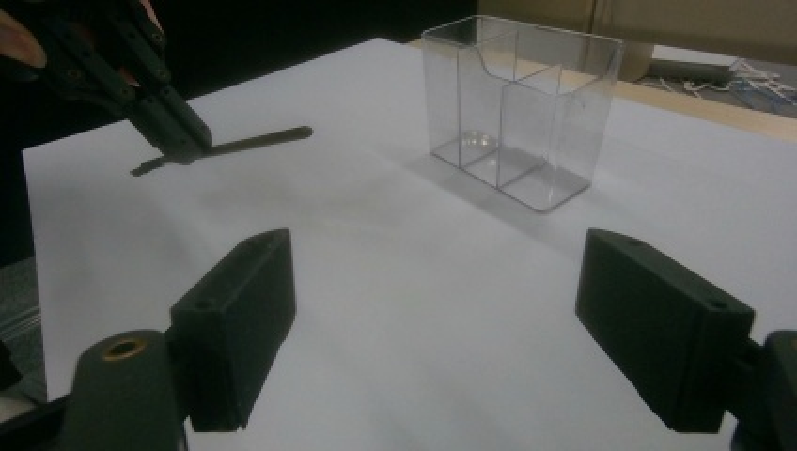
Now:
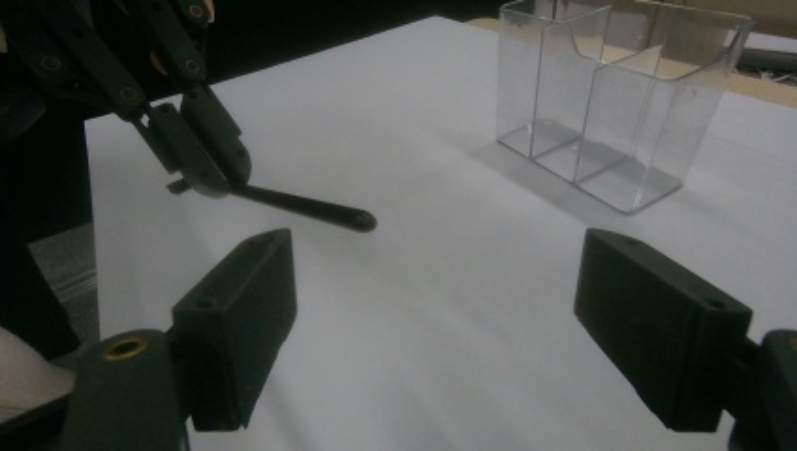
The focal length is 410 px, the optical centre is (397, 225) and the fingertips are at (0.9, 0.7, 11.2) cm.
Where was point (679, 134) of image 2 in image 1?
[578, 140]
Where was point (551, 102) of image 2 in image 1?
[472, 115]
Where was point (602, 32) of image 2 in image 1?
[512, 53]
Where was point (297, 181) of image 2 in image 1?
[251, 195]
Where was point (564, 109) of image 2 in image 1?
[483, 122]
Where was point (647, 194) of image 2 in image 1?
[558, 194]
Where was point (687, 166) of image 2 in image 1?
[591, 167]
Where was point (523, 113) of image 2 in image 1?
[450, 127]
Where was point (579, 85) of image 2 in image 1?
[492, 100]
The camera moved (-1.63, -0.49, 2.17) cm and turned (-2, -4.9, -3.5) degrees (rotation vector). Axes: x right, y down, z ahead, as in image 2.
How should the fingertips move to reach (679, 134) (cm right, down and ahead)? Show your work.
Same point in image 1: (578, 140)
Lens distortion: small
Corrected for the turn = (578, 140) rotated by (2, 4.9, 3.5) degrees = (629, 134)
Disparity in x = 629 - 679 = -50 px
Pixels from centre = 629 - 397 = 232 px
Depth = (focal length · move right - pixels from centre · move ahead) / disparity = (410 · (-1.63) - 232 · 2.17) / (-50) = (-668.3 - 503.44) / (-50) = -1171.74 / (-50) = 23.4 cm
Right of the camera ≈ 16.3 cm
Down from the camera ≈ -5.3 cm
From the fingertips = (right, down, depth) - fingertips = (16.3, -5.3, 23.4) - (0.9, 0.7, 11.2) = (15.4, -6.0, 12.2) cm
Would the fingertips close on that exact spot? no
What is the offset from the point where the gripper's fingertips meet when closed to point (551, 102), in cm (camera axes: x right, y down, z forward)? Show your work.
Same point in image 1: (472, 115)
Lens distortion: small
Corrected for the turn = (472, 115) rotated by (2, 4.9, 3.5) degrees = (517, 103)
Disparity in x = 517 - 551 = -34 px
Pixels from centre = 517 - 397 = 120 px
Depth = (focal length · move right - pixels from centre · move ahead) / disparity = (410 · (-1.63) - 120 · 2.17) / (-34) = (-668.3 - 260.4) / (-34) = -928.7 / (-34) = 27.3 cm
Right of the camera = (x - centre x) · depth / focal length = (551 - 397) · 27.3 / 410 = 10.3 cm
Down from the camera = (y - centre y) · depth / focal length = (102 - 225) · 27.3 / 410 = -8.2 cm
From the fingertips = (right, down, depth) - fingertips = (10.3, -8.2, 27.3) - (0.9, 0.7, 11.2) = (9.4, -8.9, 16.1) cm
Would the fingertips close on that exact spot? no
